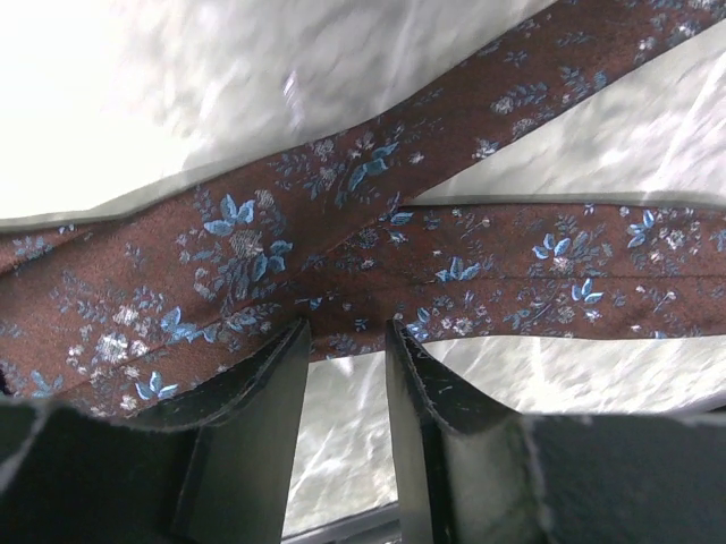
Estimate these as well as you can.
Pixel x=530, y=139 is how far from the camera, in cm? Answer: 13.5 centimetres
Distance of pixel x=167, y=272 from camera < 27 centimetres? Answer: Yes
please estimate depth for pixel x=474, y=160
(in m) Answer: 0.130 metres
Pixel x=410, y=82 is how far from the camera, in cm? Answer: 11.7 centimetres
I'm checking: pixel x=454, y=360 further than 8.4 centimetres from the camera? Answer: Yes
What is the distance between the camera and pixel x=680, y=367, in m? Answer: 0.233 metres
